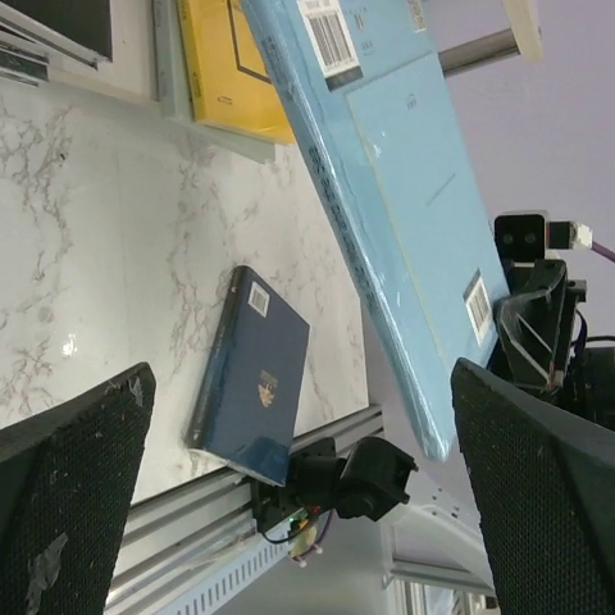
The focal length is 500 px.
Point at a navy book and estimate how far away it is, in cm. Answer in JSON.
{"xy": [242, 423], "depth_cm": 53.9}
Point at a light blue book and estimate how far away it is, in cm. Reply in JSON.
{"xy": [354, 69], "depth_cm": 20.6}
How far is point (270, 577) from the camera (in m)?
0.597
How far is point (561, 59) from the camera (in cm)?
76.8
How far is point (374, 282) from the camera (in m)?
0.205
